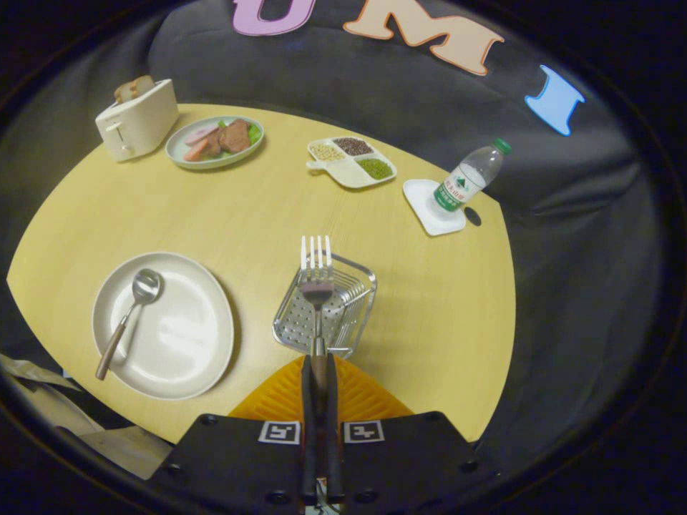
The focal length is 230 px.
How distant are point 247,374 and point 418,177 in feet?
1.77

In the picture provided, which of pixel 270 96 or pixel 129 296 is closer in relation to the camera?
pixel 129 296

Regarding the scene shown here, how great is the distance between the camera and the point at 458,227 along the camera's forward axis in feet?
1.42

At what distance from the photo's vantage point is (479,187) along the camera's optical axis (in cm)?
32.3

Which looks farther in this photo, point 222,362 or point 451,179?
point 451,179

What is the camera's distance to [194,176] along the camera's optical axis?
34.5 centimetres

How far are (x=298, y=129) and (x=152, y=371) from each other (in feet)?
2.02

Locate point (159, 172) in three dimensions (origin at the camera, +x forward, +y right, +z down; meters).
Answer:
(0.328, -0.355, -0.201)

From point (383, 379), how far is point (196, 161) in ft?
1.70

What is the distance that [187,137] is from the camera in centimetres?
37.0

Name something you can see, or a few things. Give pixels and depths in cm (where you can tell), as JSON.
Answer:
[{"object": "toaster", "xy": [138, 120]}, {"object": "spoon", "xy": [147, 285], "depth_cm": 22.8}, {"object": "table", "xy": [260, 215], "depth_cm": 34.3}, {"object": "wire cutlery holder", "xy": [328, 309]}, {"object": "plate", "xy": [163, 323], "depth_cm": 22.3}, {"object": "water bottle", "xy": [471, 179]}]

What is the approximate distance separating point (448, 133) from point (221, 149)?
0.53m

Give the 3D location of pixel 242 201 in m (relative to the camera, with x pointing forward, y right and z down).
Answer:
(0.347, -0.161, -0.107)

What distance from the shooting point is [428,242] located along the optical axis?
1.328 feet

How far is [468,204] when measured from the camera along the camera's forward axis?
0.49 metres

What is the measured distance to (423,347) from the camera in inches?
12.41

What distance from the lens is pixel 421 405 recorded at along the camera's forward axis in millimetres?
274

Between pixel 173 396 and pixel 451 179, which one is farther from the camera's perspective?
pixel 451 179
